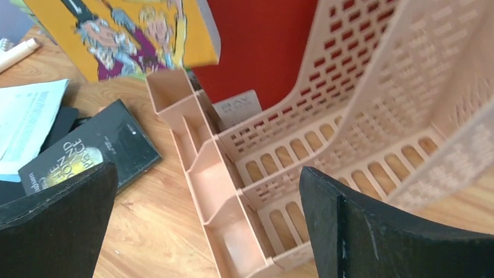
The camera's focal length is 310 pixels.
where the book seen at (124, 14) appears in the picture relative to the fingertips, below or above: above
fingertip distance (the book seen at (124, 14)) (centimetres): 14.5
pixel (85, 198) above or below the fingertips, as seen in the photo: below
